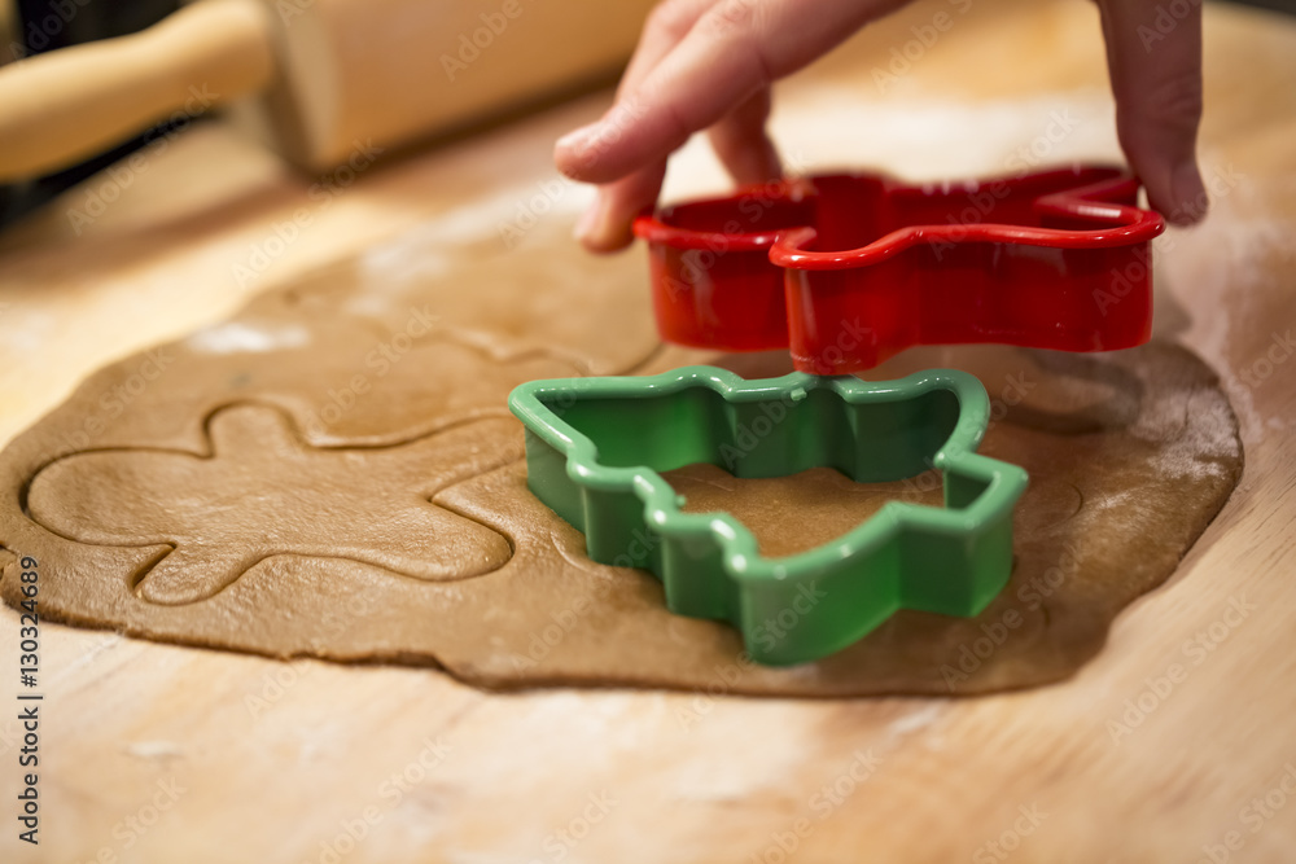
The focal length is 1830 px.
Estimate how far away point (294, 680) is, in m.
0.29
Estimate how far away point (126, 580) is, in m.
0.31
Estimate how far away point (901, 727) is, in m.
0.27
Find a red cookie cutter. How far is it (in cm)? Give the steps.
Pixel: (907, 267)
Edge pixels: (655, 275), (1148, 255)
Size in pixels = sqrt((1148 - 655)**2 + (275 - 255)**2) = 493 px
Real size ~ 8.9 cm
Distance = focal length * real size / size in pixels = 1830 * 8.9 / 493 = 33.0 cm
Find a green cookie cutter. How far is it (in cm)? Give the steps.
Pixel: (778, 441)
Edge pixels: (529, 456), (1011, 530)
Size in pixels = sqrt((1011 - 529)**2 + (530 - 456)**2) = 488 px
Real size ~ 7.9 cm
Distance = focal length * real size / size in pixels = 1830 * 7.9 / 488 = 29.6 cm
